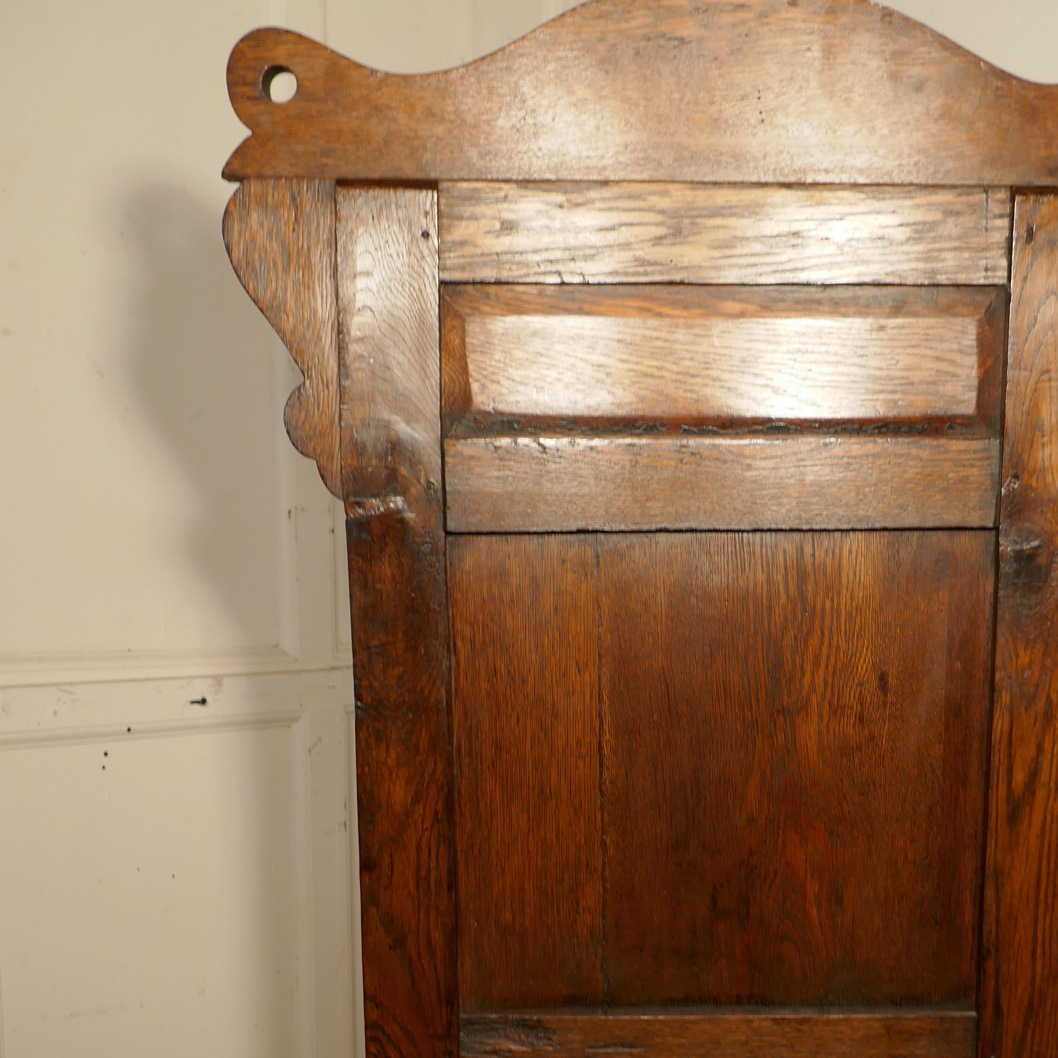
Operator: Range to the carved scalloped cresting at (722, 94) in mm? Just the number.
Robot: 1104
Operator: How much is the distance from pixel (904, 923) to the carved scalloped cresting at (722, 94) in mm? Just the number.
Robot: 569
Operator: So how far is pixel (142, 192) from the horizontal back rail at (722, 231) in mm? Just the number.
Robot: 736
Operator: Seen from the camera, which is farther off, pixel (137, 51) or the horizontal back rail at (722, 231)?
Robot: pixel (137, 51)
